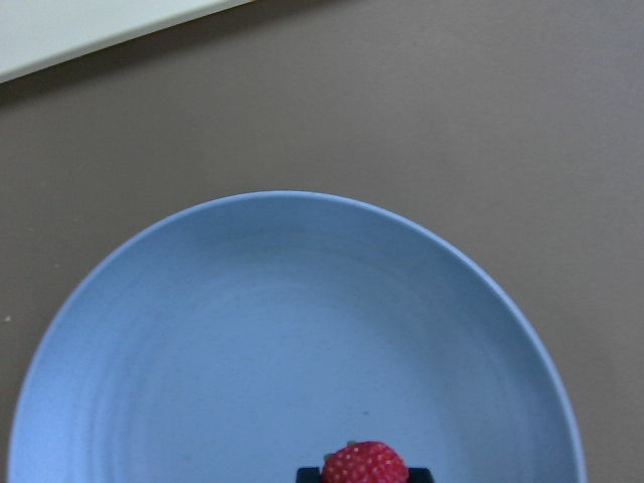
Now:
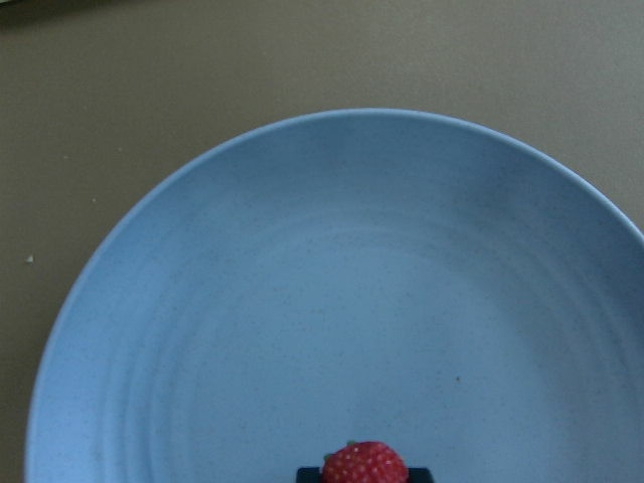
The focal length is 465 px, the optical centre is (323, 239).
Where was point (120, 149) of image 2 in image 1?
[76, 220]
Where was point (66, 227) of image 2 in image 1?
[36, 291]
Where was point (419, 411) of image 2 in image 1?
[334, 437]
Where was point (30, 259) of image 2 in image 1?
[8, 319]
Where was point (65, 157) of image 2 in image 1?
[30, 229]
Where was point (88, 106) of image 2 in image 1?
[46, 182]
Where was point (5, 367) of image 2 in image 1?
out of view
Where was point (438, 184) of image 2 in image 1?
[343, 244]
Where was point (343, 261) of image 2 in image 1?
[268, 312]
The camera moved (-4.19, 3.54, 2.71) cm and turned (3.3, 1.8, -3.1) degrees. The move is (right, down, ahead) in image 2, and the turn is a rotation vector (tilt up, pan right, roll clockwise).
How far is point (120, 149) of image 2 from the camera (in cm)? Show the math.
Match in image 1: (76, 220)
Lens distortion: small
Without the rotation = (76, 220) rotated by (-3.3, -1.8, 3.1) degrees = (58, 233)
Shift in y = 233 - 149 = 84 px
Pixels from centre = 233 - 239 = -6 px
Depth = (focal length · move down - pixels from centre · move ahead) / shift = (465 · 3.54 - (-6) · 2.71) / 84 = (1646.1 - (-16.26)) / 84 = 1662.36 / 84 = 19.8 cm
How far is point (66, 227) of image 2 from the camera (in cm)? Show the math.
Match in image 1: (36, 291)
Lens distortion: small
Without the rotation = (36, 291) rotated by (-3.3, -1.8, 3.1) degrees = (10, 303)
Shift in y = 303 - 227 = 76 px
Pixels from centre = 303 - 239 = 64 px
Depth = (focal length · move down - pixels from centre · move ahead) / shift = (465 · 3.54 - 64 · 2.71) / 76 = (1646.1 - 173.44) / 76 = 1472.66 / 76 = 19.4 cm
